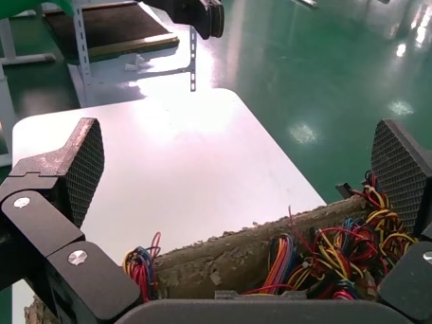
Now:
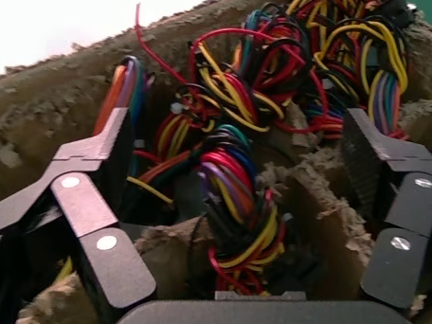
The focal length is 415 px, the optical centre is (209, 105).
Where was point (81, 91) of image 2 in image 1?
[257, 246]
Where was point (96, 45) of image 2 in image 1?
[268, 223]
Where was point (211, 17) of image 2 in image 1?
[323, 214]
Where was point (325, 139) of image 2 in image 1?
hidden
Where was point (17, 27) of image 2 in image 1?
[138, 172]
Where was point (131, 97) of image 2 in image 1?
[290, 254]
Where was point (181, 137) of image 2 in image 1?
[303, 279]
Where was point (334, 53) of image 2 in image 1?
[389, 243]
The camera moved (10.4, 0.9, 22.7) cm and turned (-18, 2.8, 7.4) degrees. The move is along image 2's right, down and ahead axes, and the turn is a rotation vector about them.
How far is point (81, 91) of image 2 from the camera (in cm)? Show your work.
In image 1: (257, 246)
Lens distortion: small
With the camera's turn undone = (257, 246) rotated by (18, -2.8, -7.4) degrees = (243, 105)
Parallax in x = 243 - 81 = 162 px
Pixels from centre = 243 - 209 = 34 px
Depth = (focal length * move right - pixels from centre * move ahead) / parallax = (415 * 10.4 - 34 * 22.7) / 162 = (4316 - 771.8) / 162 = 3544.2 / 162 = 21.9 cm
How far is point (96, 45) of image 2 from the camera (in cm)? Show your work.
In image 1: (268, 223)
Lens distortion: small
With the camera's turn undone = (268, 223) rotated by (18, -2.8, -7.4) degrees = (251, 83)
Parallax in x = 251 - 96 = 155 px
Pixels from centre = 251 - 209 = 42 px
Depth = (focal length * move right - pixels from centre * move ahead) / parallax = (415 * 10.4 - 42 * 22.7) / 155 = (4316 - 953.4) / 155 = 3362.6 / 155 = 21.7 cm
